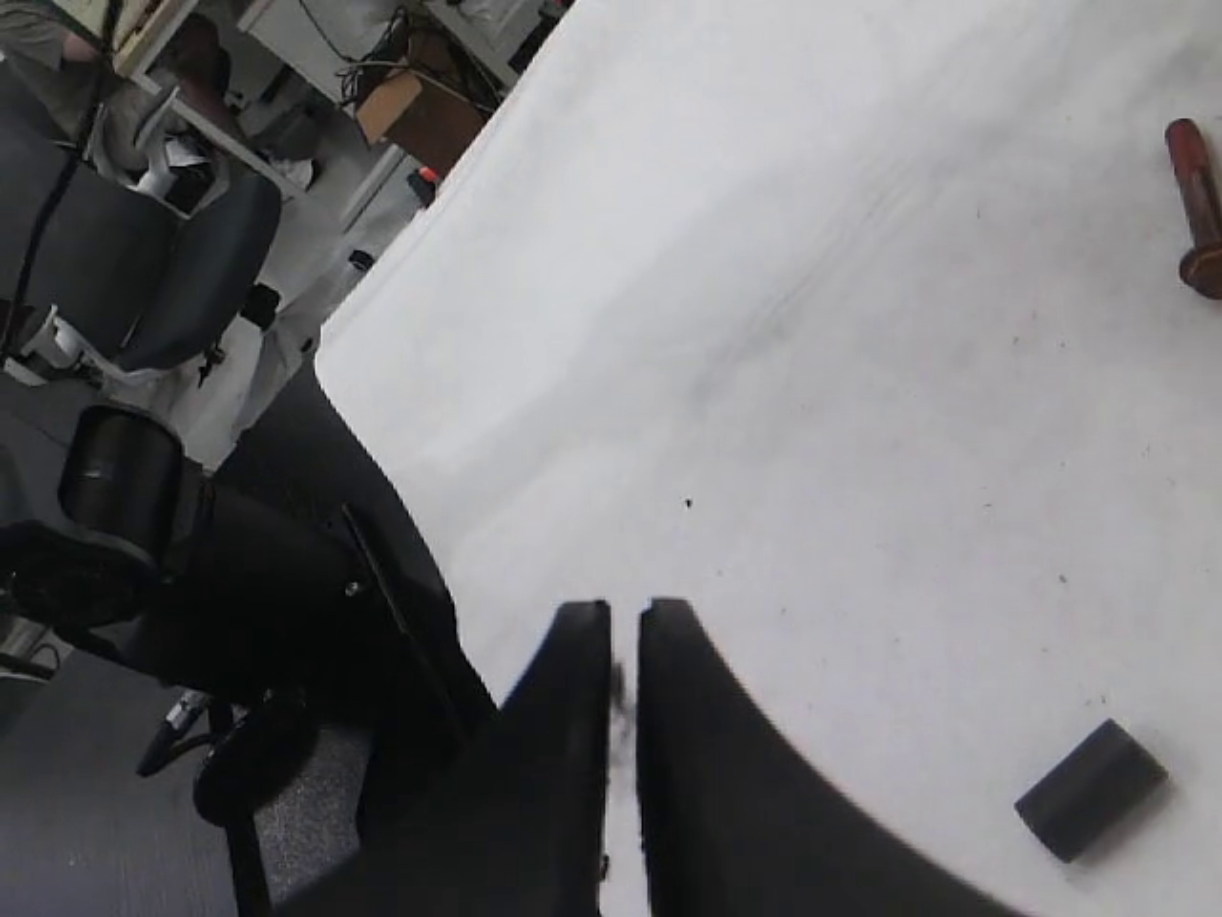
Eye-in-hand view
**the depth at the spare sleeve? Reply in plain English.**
About 23.2 cm from the camera.

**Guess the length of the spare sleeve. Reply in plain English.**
That's around 3.3 cm.

